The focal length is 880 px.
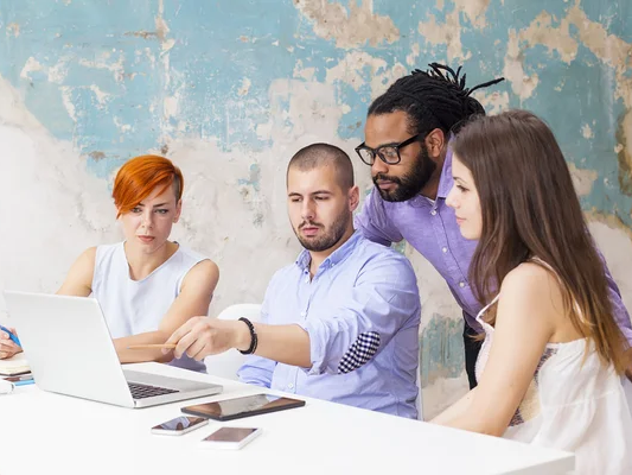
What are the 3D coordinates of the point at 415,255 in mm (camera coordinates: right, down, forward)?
(481, 89, 4262)

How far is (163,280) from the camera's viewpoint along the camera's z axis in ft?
9.17

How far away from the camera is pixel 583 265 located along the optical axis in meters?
1.73

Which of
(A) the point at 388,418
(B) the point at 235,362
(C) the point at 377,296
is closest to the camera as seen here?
(A) the point at 388,418

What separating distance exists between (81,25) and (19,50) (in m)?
0.27

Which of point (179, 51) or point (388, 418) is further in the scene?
point (179, 51)

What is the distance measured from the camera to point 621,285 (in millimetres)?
4696

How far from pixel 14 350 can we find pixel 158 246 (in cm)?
64

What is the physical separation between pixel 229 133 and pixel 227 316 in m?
1.32

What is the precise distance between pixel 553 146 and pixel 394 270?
671 mm

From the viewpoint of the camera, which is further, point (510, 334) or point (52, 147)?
point (52, 147)

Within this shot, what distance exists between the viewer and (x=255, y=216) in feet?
12.8

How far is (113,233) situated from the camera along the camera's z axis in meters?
3.58

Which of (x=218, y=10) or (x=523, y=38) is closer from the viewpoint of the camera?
(x=218, y=10)

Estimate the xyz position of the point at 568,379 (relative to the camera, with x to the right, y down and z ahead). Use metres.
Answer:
(0.47, 0.26, 1.64)

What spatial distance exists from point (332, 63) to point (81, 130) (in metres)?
1.20

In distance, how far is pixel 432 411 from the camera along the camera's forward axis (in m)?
4.33

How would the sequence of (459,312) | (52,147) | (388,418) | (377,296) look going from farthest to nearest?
(459,312)
(52,147)
(377,296)
(388,418)

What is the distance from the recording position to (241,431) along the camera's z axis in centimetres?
146

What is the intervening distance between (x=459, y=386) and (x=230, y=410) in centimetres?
295

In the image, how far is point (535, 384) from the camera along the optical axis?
5.42 ft

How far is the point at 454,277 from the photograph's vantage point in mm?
2900

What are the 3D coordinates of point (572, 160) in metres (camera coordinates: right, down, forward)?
(1.35, -0.40, 4.64)
